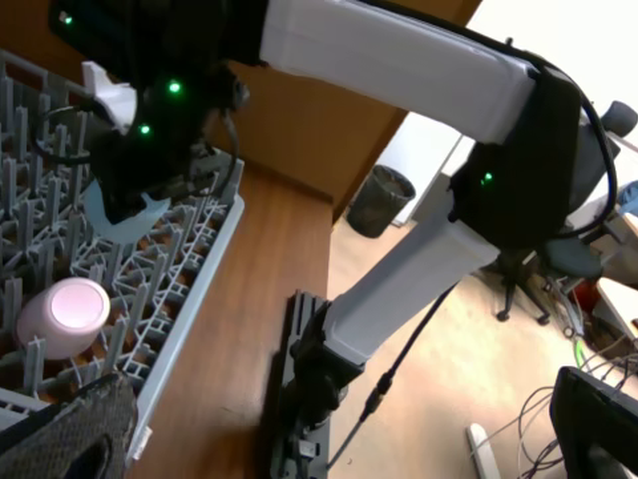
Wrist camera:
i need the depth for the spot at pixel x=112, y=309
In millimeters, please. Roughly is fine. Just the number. 551
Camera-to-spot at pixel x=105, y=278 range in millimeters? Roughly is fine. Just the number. 568
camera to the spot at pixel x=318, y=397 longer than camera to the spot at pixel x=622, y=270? No
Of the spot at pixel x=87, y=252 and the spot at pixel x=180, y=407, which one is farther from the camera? spot at pixel x=87, y=252
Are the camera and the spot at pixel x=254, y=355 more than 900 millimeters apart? No
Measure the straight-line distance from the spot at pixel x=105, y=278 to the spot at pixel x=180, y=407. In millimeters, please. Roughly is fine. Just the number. 192
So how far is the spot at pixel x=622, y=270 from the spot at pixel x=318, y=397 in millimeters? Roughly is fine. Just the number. 3106
